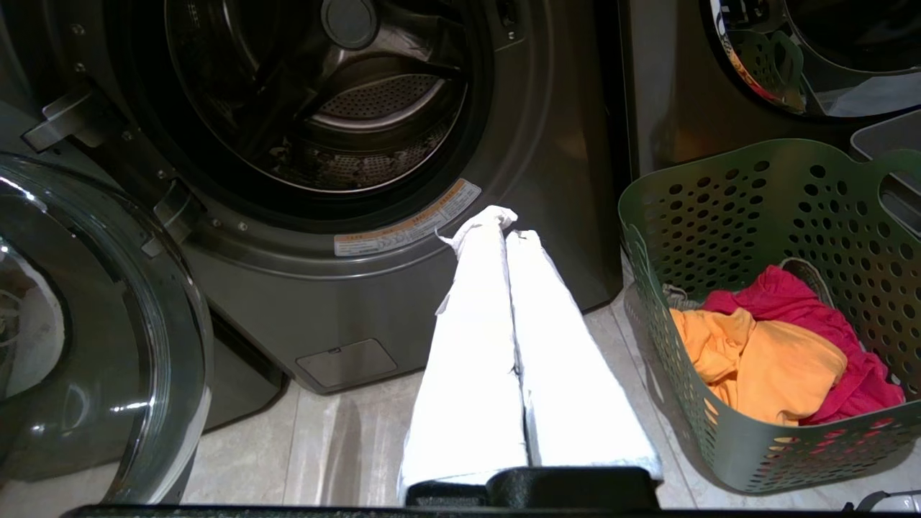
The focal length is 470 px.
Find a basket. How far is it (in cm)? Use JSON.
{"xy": [755, 215], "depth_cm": 70.0}
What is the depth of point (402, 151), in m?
1.032
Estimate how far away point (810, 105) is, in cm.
58.2
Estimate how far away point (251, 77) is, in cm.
99.9
